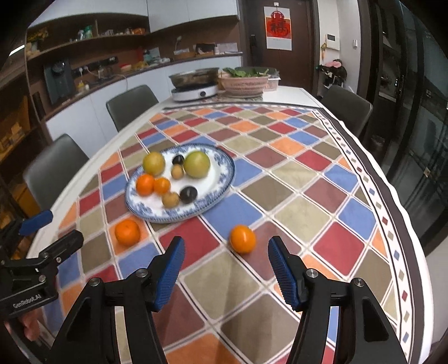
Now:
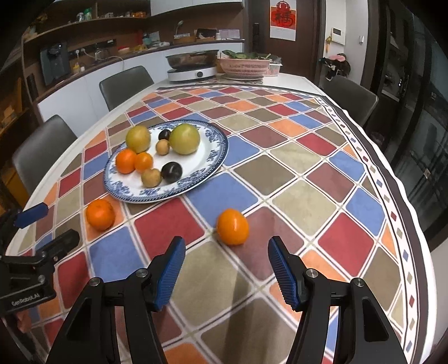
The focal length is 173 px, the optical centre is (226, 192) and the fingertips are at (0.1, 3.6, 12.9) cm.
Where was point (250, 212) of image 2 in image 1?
[256, 227]
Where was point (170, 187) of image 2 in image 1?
[188, 207]
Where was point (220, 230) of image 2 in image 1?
[232, 241]
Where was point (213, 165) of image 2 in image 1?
[223, 187]
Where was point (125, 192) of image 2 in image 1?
[148, 212]
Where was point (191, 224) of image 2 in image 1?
[208, 239]
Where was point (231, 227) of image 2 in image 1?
[241, 238]
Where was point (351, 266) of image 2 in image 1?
[343, 267]
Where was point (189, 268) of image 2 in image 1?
[209, 274]
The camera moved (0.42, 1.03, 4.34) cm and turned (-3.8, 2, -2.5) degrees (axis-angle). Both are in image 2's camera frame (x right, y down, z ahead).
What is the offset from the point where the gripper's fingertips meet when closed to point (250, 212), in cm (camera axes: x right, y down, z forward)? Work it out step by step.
Match in image 1: (256, 227)
Lens distortion: small
Corrected for the turn = (256, 227) rotated by (3.8, -2, 2.5) degrees = (248, 216)
Disparity in y = 216 - 212 = 4 px, too small to triangulate
Depth ≈ 19.7 cm
Right of the camera = (x - centre x) * depth / focal length = (250 - 226) * 19.7 / 173 = 2.7 cm
Down from the camera = (y - centre y) * depth / focal length = (212 - 192) * 19.7 / 173 = 2.3 cm
From the fingertips = (right, down, depth) - fingertips = (2.7, 2.3, 19.7) - (0.1, 3.6, 12.9) = (2.6, -1.3, 6.8) cm
Between the fingers? no
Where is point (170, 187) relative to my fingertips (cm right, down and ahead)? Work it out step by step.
Match in image 1: (188, 207)
Lens distortion: too large to triangulate
Depth ≈ 21.3 cm
Right of the camera ≈ -7.1 cm
Down from the camera ≈ -0.7 cm
From the fingertips = (right, down, depth) - fingertips = (-7.1, -0.7, 21.3) - (0.1, 3.6, 12.9) = (-7.2, -4.3, 8.4) cm
Between the fingers? no
